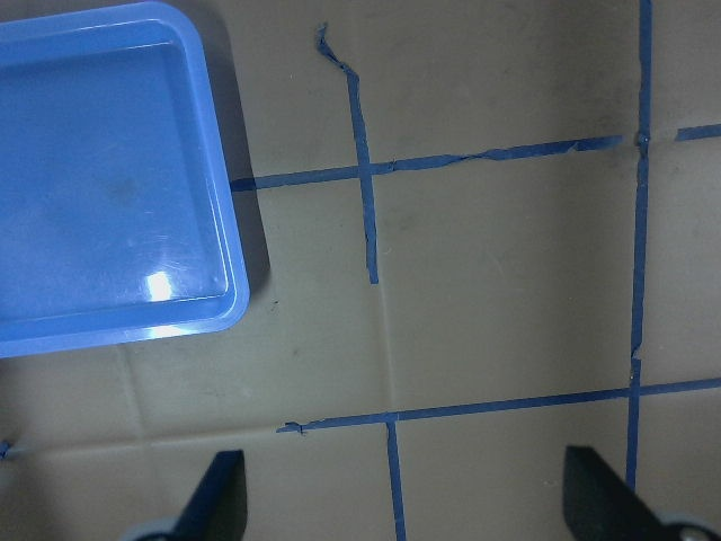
Given 80 centimetres, is point (x=608, y=129) nearer the camera than that? Write 1 for yes and 0 for no.
1
Give me the difference in range between point (x=189, y=405) and point (x=395, y=107), the first being farther.
7.6 centimetres
How far from point (x=395, y=107) is point (x=189, y=405)?
34.0 centimetres
From this vantage point, how far off is point (x=614, y=310)?
48.4 centimetres
What is the true 3D distance from point (x=27, y=269) to point (x=608, y=129)?
52.6 centimetres
What's the z-distance of point (x=484, y=265) from the camera?
47.3 centimetres
How far away does point (x=495, y=157) sit from the point where this was shot?
44.7 centimetres
